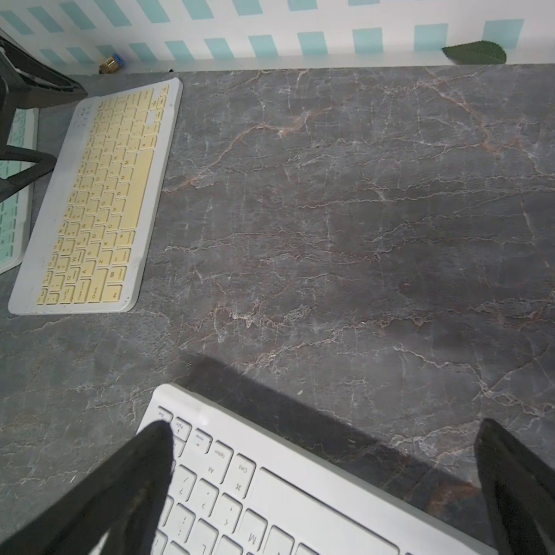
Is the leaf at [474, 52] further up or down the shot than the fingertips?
Up
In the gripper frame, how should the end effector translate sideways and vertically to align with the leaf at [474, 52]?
Right 13.8 centimetres, up 12.7 centimetres
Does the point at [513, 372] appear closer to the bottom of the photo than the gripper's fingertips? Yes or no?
No
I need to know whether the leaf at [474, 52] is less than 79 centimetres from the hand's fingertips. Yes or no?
Yes
